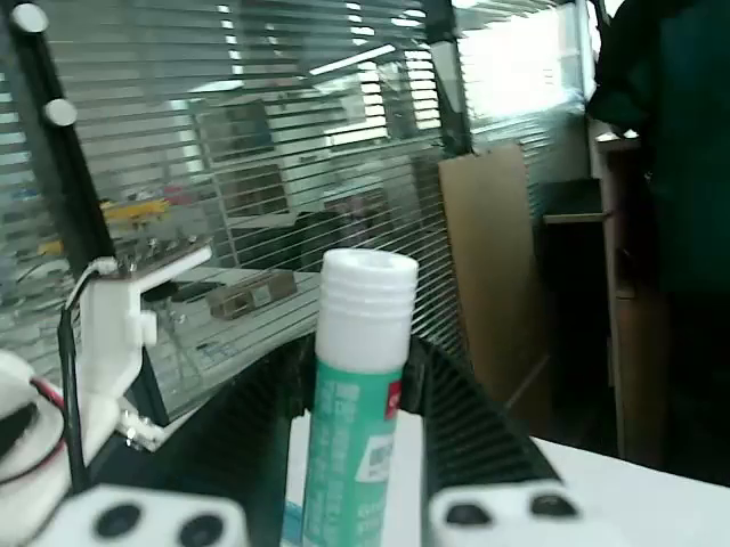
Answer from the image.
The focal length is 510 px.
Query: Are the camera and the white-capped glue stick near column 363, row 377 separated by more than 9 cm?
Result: Yep
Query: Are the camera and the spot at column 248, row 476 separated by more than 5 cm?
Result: Yep
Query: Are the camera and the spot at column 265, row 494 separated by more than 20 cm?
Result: Nope
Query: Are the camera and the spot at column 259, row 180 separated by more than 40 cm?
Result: Yep
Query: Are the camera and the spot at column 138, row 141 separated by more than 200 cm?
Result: Nope
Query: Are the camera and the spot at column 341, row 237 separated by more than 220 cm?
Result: Nope
